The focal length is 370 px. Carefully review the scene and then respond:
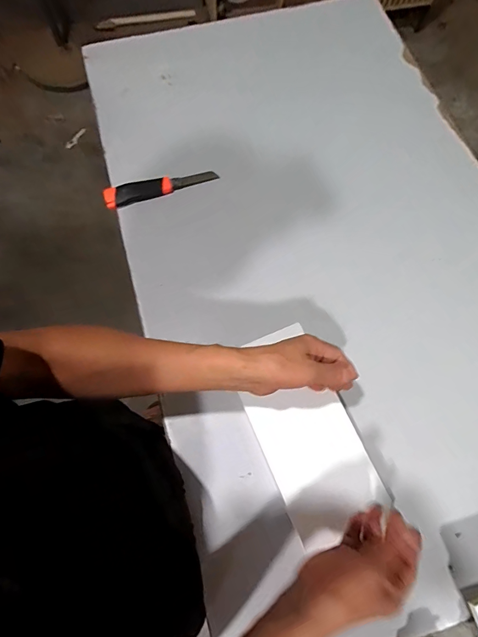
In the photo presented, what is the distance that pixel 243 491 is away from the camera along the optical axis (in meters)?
0.54

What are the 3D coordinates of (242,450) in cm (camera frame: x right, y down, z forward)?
(0.5, 19.6, 55.7)

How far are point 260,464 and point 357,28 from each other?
95.8cm

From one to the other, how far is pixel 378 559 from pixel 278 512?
189 millimetres

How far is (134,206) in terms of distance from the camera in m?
0.71

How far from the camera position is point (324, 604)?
1.137 ft

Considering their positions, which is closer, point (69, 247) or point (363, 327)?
point (363, 327)

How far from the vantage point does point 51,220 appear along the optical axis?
5.320 feet

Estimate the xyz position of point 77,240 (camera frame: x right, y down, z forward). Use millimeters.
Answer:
(-706, -340, 1643)

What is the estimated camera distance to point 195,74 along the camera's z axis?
795 mm

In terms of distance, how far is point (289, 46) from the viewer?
804 millimetres

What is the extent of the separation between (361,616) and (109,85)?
95.0cm

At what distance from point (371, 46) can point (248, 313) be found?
2.295ft

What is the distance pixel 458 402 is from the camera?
2.122ft

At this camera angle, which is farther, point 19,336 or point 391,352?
point 391,352

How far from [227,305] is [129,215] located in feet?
0.84

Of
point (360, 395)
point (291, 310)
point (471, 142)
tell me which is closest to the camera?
point (360, 395)

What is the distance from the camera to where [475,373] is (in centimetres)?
65.6

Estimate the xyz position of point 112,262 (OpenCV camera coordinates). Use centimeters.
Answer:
(-56.6, -24.9, 167.7)

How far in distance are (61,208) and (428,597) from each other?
1741 millimetres

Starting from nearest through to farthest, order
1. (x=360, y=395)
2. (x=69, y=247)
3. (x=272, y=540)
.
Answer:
(x=272, y=540) < (x=360, y=395) < (x=69, y=247)

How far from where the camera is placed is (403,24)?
217.8cm

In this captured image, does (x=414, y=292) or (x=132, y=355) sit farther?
(x=414, y=292)
